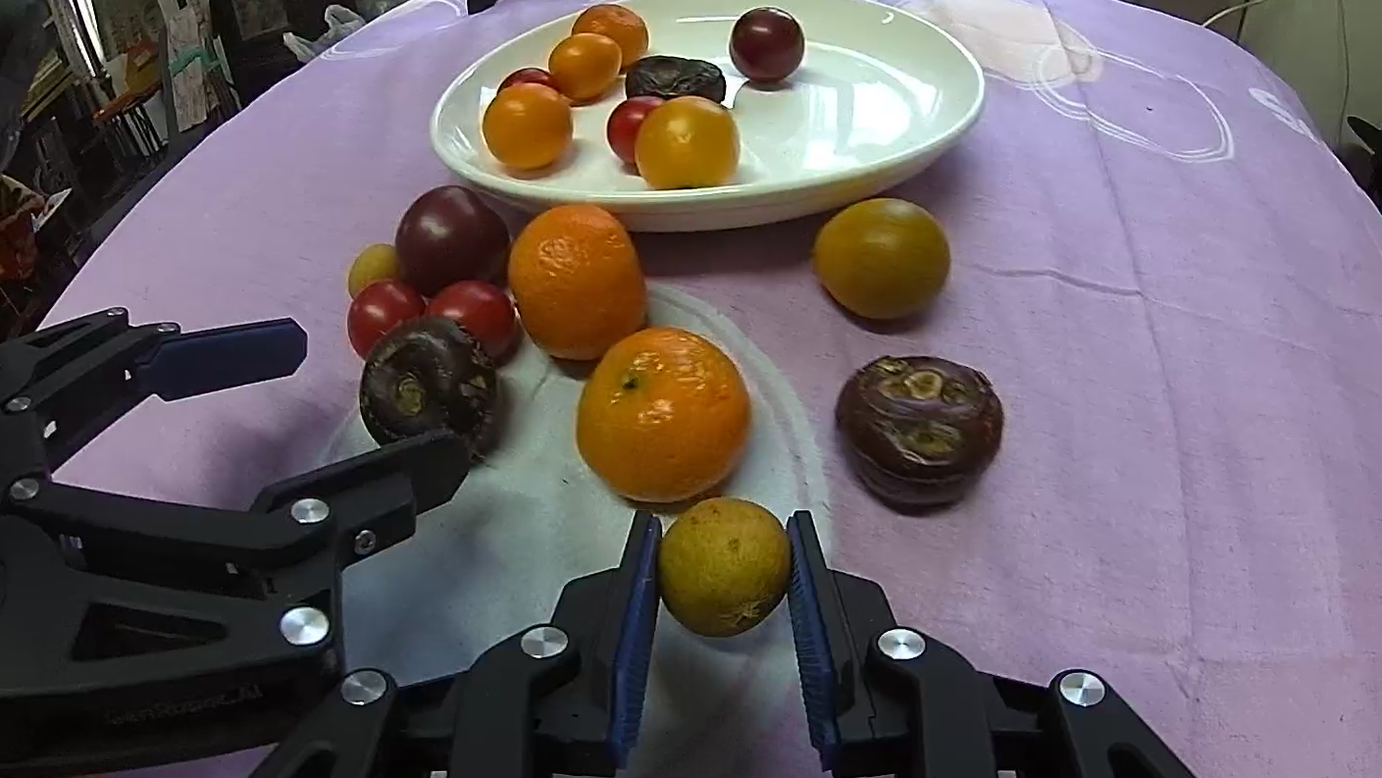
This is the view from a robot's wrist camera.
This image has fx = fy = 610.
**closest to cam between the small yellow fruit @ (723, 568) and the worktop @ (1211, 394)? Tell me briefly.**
It's the small yellow fruit.

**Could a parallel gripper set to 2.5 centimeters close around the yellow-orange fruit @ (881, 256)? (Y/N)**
N

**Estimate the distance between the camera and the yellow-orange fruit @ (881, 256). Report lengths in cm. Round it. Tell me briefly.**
I'd say 17 centimeters.

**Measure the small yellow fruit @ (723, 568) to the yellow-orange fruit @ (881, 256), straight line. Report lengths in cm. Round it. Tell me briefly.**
They're about 10 centimeters apart.

